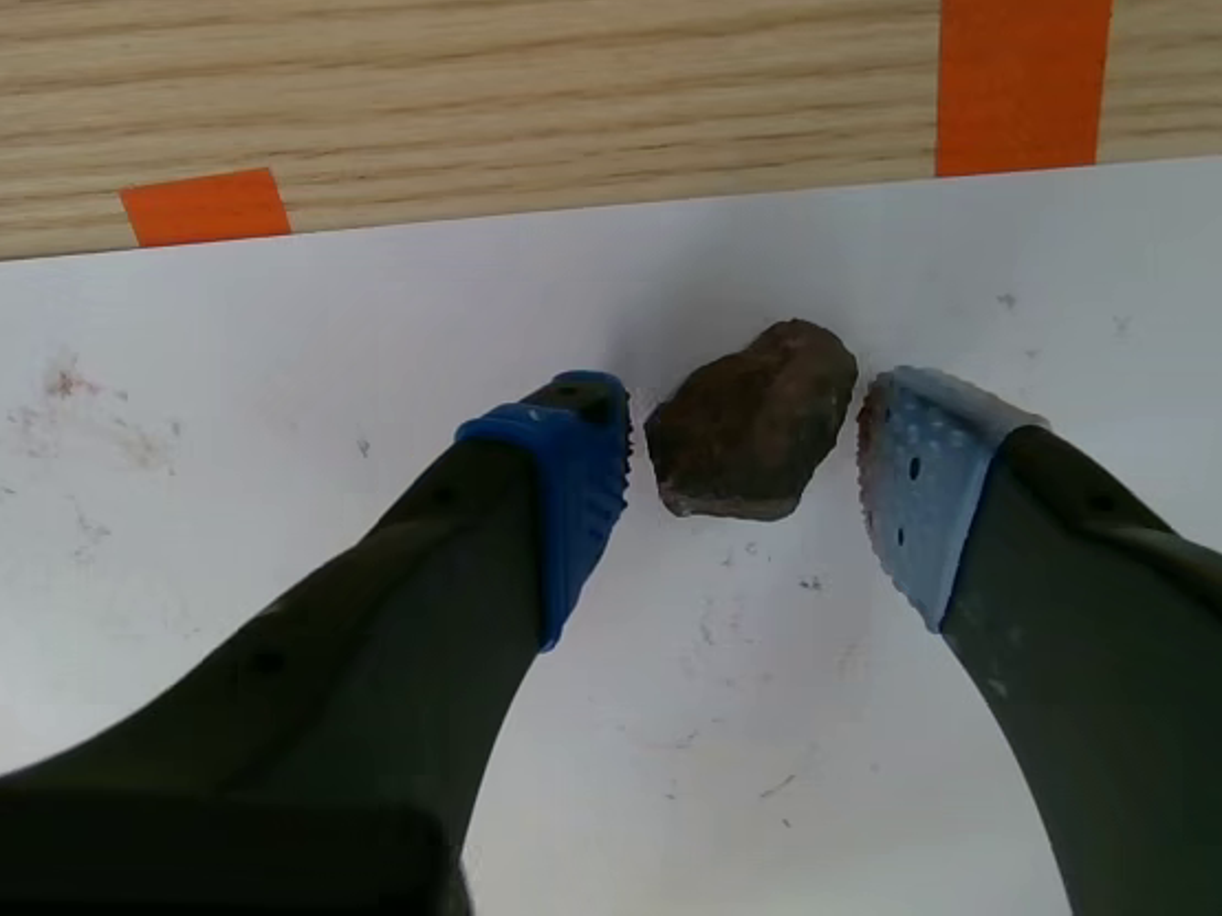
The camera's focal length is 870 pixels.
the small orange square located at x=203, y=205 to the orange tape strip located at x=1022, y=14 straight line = 10 centimetres
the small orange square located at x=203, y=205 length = 2 centimetres
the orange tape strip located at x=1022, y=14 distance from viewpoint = 10 centimetres
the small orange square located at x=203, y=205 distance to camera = 11 centimetres
